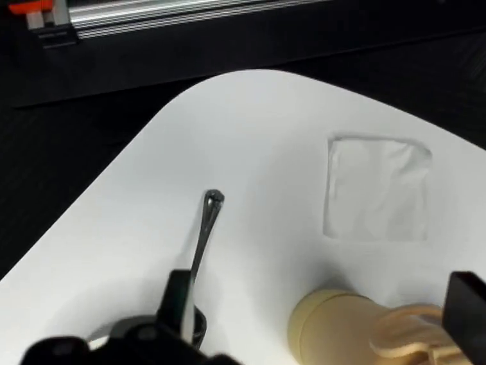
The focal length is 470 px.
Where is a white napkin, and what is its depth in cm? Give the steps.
Position in the image: (377, 189)
Edges: (374, 242), (380, 137)
Apparent size = sqrt((380 - 374)^2 + (242 - 137)^2) = 105 px
True size: about 11.3 cm
Depth = focal length * true size / apparent size = 470 * 11.3 / 105 = 50.6 cm
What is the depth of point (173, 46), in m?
0.485
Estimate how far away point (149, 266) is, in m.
0.482
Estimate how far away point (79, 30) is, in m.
0.458
